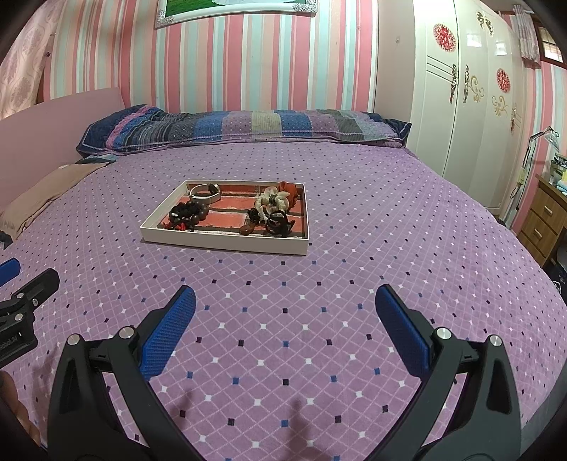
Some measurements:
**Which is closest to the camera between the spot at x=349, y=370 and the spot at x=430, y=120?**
the spot at x=349, y=370

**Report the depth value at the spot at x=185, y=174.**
0.707 m

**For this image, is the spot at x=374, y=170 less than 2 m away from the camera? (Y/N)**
Y

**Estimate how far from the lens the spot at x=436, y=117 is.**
1.074 m

